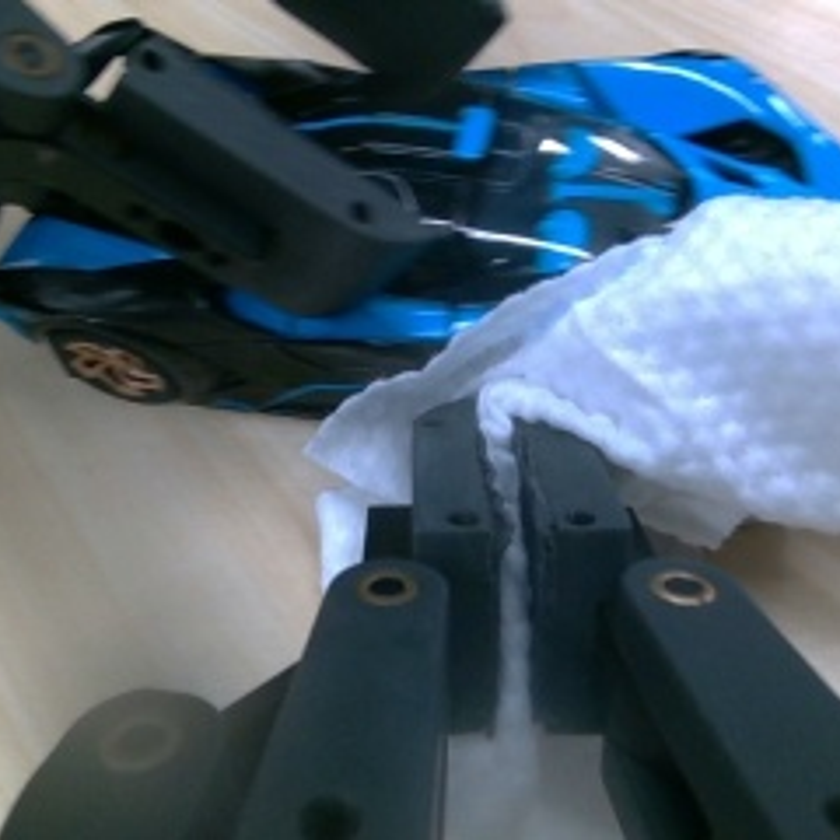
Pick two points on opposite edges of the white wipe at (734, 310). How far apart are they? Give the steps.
Real span ≈ 3.1 cm
Opposite edges: (724, 197), (752, 514)
Apparent span = √((752 − 724)² + (514 − 197)²) = 318 px
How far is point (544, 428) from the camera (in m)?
0.086
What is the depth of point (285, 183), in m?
0.084
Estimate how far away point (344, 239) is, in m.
0.089
